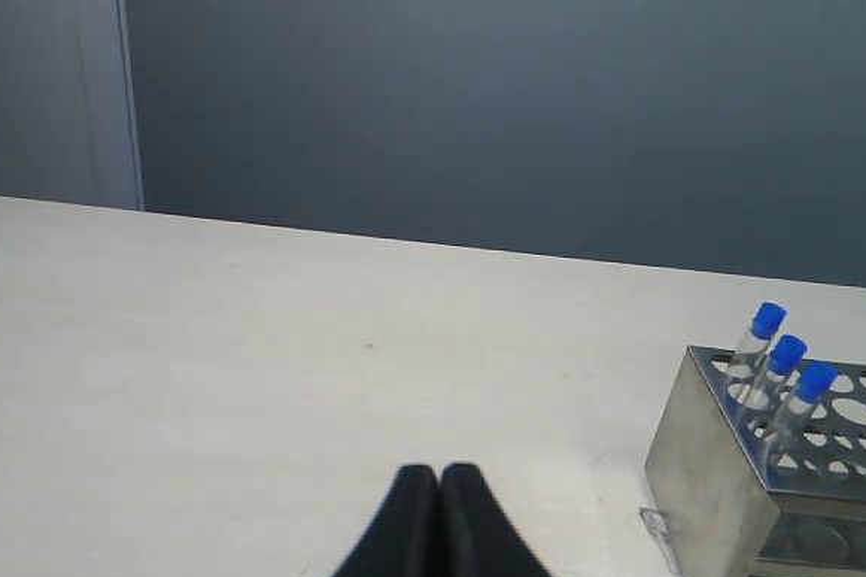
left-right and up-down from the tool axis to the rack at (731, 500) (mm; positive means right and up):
137, -123
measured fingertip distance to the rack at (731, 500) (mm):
265
